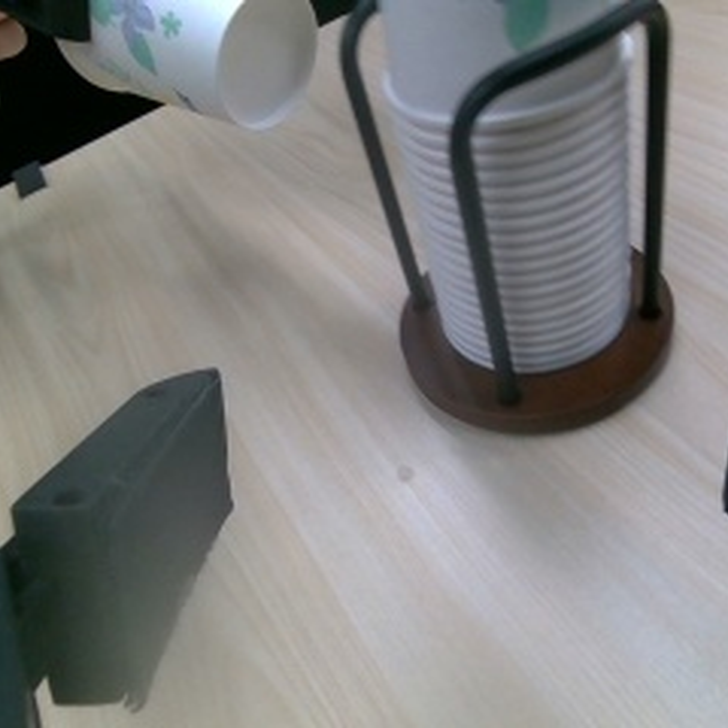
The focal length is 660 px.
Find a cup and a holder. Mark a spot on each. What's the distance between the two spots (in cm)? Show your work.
Cup: pixel (216, 56), depth ≈ 21.9 cm
Holder: pixel (502, 401), depth ≈ 23.0 cm
Gap across the image ≈ 15.1 cm
Depth gap = 23.0 - 21.9 = 1.1 cm
Straight-line distance = √(gap across the image² + depth gap²) = √(15.1² + 1.1²) = 15.1 cm
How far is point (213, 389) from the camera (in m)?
0.09
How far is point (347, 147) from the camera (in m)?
0.40
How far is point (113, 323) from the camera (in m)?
0.34
